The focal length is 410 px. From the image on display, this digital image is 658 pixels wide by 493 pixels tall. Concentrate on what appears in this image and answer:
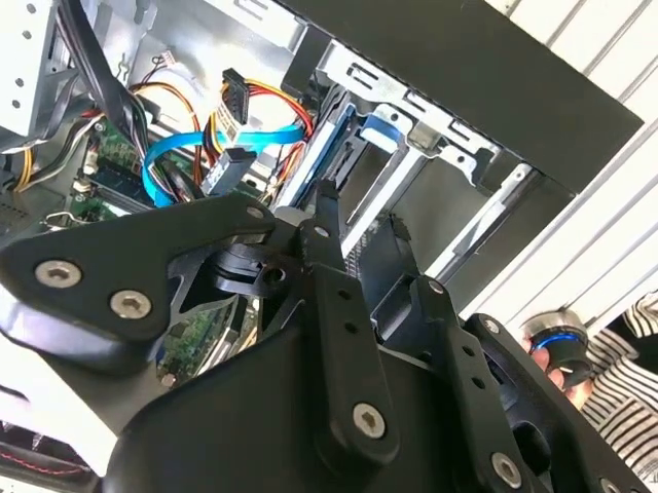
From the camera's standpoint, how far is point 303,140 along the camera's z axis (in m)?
0.249

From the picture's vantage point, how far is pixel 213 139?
188 mm

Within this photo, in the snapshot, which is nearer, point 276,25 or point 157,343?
point 157,343

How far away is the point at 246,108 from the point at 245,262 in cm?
11.9

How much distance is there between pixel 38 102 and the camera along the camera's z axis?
0.175 metres

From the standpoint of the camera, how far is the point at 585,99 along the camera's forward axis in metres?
0.152

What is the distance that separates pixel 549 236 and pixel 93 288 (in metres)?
0.405

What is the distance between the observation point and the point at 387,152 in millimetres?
186

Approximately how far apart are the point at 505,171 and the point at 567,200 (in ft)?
0.097

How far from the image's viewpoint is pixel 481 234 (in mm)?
188

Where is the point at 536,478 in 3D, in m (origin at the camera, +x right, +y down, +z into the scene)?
(0.035, 0.039, 0.068)

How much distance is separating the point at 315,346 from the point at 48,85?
0.255 m

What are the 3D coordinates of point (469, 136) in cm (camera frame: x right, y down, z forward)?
(5.8, -4.4, 16.5)

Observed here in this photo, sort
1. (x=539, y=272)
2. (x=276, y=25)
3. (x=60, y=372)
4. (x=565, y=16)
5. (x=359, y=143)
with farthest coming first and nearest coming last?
(x=539, y=272) → (x=565, y=16) → (x=359, y=143) → (x=276, y=25) → (x=60, y=372)

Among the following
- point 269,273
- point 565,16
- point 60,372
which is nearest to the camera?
point 60,372

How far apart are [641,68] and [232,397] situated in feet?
1.272

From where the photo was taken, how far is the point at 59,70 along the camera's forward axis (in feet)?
0.788

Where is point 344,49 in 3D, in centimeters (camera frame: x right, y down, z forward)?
(0.7, -7.2, 15.0)

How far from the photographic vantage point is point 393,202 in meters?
0.357

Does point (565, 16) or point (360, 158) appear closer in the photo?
point (360, 158)

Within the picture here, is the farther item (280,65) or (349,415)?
(280,65)

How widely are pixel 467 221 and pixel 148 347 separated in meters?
0.200

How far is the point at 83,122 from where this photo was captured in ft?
1.020
